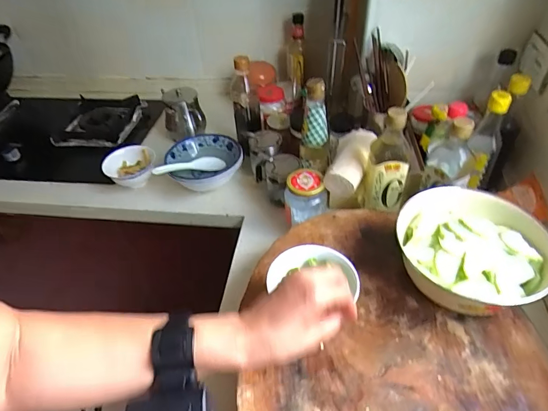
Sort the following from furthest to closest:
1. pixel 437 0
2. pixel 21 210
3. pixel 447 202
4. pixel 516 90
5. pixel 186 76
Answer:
1. pixel 186 76
2. pixel 21 210
3. pixel 437 0
4. pixel 516 90
5. pixel 447 202

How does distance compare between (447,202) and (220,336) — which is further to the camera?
(447,202)

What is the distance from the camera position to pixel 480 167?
0.735 meters

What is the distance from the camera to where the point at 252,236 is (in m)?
0.787

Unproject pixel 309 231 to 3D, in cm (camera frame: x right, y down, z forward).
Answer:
(6.1, 4.5, 66.4)

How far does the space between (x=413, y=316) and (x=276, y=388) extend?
214 mm

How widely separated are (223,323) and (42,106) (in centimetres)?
124.0

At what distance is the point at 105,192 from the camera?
913mm

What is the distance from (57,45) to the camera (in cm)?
122.5

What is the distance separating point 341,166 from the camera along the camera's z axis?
710 millimetres

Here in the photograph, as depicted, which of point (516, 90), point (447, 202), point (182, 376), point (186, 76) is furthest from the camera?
point (186, 76)

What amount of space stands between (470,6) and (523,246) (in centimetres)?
49.7

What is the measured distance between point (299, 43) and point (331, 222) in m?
0.600

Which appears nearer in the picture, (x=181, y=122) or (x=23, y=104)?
(x=181, y=122)

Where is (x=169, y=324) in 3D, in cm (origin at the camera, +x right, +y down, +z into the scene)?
(-9.5, 10.9, 34.6)

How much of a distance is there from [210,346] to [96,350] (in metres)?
0.096

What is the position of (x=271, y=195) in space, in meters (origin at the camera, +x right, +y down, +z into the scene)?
(-0.005, -0.023, 0.852)

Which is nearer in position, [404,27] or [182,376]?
[182,376]

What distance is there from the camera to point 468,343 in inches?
19.73

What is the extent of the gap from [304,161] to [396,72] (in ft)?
0.890

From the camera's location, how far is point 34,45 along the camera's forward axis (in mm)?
1219

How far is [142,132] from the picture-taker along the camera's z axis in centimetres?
120.7

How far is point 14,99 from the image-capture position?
1.261m
